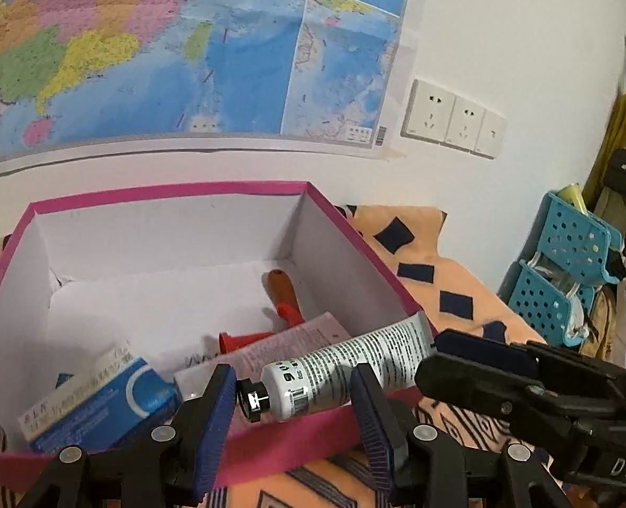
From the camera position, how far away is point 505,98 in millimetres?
463

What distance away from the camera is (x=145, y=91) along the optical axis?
10.42 inches

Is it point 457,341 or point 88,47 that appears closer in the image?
point 457,341

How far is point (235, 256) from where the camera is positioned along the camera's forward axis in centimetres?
36.2

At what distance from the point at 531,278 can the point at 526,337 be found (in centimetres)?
49.9

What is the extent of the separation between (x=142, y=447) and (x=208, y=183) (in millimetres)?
267

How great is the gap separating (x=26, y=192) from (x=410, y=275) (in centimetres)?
50.6

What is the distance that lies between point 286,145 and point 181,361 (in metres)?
0.264

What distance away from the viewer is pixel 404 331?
14.7 centimetres

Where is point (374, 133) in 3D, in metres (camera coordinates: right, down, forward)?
(0.084, -0.162, 0.410)

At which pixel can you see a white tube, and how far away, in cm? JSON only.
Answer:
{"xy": [340, 370], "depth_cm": 12.3}

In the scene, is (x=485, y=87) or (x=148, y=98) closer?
(x=148, y=98)

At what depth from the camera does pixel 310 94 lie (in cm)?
34.5

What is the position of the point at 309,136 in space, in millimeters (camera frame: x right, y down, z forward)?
(-3, -143, 376)

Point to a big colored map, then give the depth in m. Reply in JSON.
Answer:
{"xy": [134, 34], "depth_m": 0.226}

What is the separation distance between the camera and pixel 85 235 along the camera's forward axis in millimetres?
260

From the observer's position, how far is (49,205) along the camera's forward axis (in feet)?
0.741

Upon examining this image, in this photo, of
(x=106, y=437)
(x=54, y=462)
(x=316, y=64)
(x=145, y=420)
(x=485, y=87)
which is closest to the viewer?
(x=54, y=462)

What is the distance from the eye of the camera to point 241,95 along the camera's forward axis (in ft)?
1.028

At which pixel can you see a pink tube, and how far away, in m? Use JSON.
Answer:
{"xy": [287, 345], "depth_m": 0.235}
